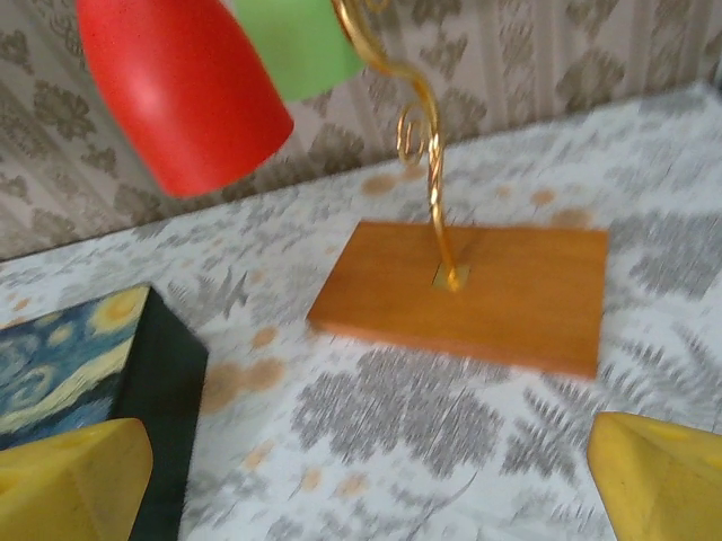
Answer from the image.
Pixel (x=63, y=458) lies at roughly three inches from the camera.
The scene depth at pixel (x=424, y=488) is ten inches.
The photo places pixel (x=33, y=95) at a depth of nineteen inches.
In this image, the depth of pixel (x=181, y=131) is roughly eight inches.
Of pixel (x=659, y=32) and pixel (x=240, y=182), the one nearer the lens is pixel (x=659, y=32).
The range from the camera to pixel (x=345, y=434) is twelve inches.
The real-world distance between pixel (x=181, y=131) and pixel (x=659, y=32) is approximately eighteen inches.
